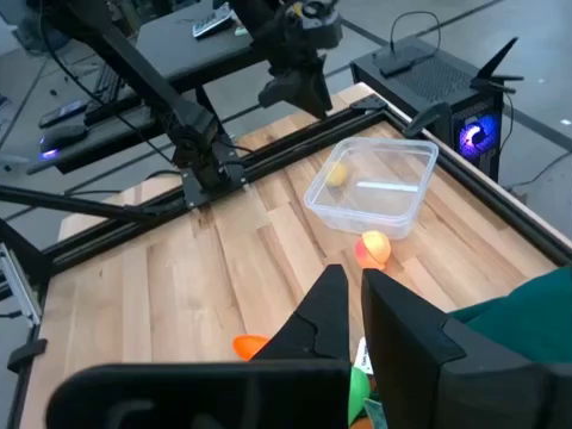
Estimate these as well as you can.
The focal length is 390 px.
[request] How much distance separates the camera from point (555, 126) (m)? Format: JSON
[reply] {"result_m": 1.804}
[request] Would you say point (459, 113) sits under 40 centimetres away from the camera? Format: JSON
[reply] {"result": false}
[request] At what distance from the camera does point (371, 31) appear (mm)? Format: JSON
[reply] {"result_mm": 3265}
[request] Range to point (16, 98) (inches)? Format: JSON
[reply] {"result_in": 153.3}
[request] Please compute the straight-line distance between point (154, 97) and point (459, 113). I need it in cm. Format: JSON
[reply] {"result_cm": 82.3}
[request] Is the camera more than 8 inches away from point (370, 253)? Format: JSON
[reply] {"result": true}
